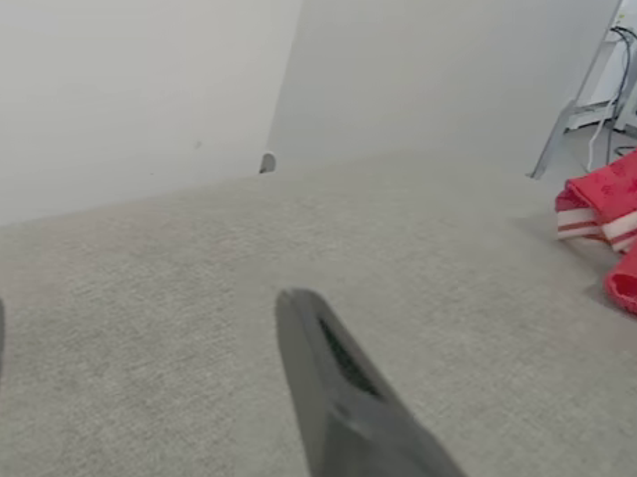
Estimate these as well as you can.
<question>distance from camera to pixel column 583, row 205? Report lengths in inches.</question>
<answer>Depth: 19.8in.</answer>
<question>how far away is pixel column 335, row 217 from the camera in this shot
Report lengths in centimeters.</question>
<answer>I'd say 40.2cm.</answer>
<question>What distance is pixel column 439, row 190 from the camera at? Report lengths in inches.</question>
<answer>Somewhere near 18.9in.</answer>
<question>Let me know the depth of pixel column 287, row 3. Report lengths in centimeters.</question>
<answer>The camera is 65.3cm from pixel column 287, row 3.</answer>
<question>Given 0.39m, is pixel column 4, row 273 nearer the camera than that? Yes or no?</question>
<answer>yes</answer>
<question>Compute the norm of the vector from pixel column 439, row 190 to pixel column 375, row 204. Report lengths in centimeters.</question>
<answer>Straight line: 6.7cm.</answer>
